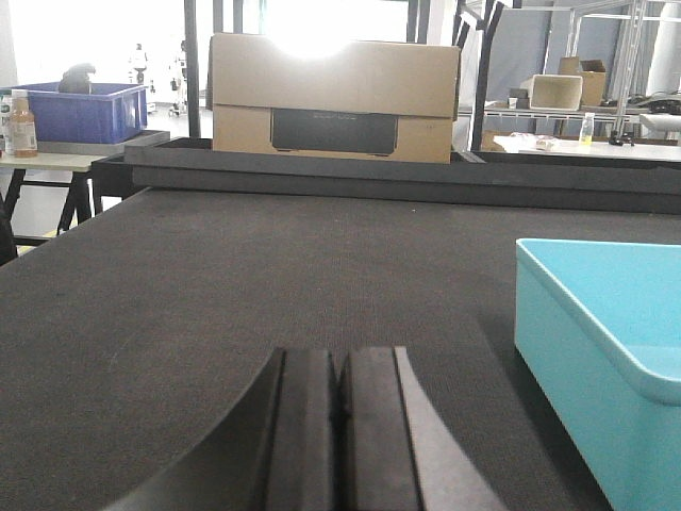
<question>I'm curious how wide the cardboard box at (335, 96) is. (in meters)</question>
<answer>about 0.200 m</answer>
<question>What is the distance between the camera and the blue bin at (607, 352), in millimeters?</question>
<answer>about 299 mm</answer>
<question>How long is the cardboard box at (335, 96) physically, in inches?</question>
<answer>about 18.1 in</answer>
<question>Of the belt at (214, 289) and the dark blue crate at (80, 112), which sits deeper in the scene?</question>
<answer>the dark blue crate</answer>
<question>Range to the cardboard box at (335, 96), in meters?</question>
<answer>about 0.967 m</answer>
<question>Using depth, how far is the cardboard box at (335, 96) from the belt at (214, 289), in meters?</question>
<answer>about 0.520 m</answer>
